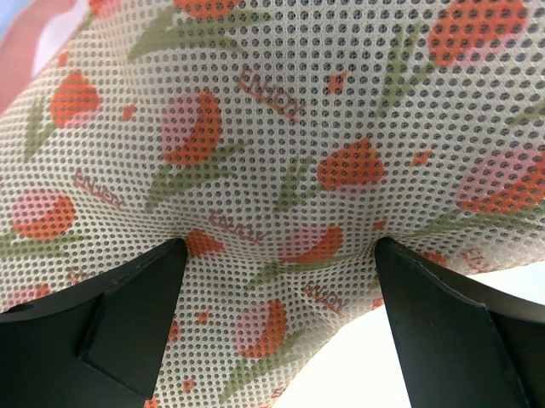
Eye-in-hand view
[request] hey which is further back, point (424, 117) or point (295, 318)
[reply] point (295, 318)
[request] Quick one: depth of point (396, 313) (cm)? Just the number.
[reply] 12.3
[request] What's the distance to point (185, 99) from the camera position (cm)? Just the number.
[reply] 11.4
